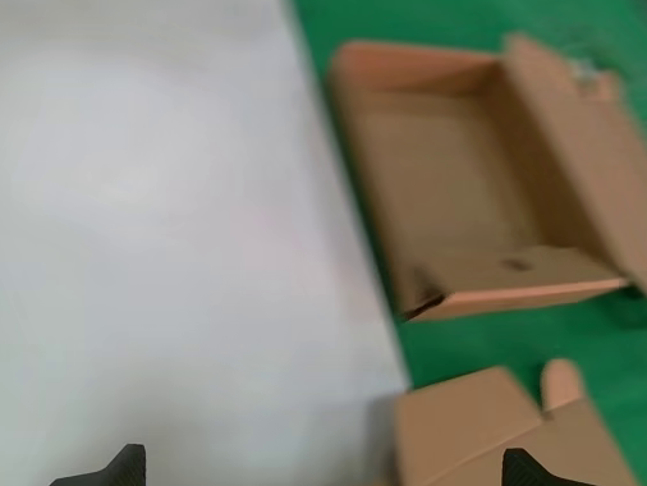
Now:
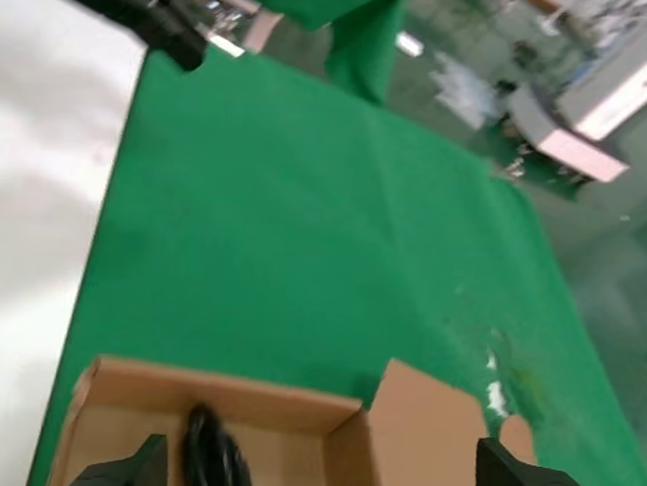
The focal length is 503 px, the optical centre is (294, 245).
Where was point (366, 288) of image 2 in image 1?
[468, 7]
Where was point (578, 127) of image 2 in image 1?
out of view
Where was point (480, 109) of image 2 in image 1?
out of view
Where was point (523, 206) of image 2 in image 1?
out of view
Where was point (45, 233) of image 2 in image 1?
out of view
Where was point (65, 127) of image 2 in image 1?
out of view
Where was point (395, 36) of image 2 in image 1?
out of view
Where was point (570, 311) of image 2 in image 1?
[631, 4]
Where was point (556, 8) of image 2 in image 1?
out of view
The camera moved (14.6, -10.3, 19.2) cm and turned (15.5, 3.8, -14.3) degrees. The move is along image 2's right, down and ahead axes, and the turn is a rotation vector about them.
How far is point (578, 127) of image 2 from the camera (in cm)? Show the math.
Match in image 1: out of view, so can't triangulate
Depth ≈ 262.8 cm
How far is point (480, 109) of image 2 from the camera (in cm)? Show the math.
Match in image 1: out of view, so can't triangulate
Depth ≈ 301.0 cm
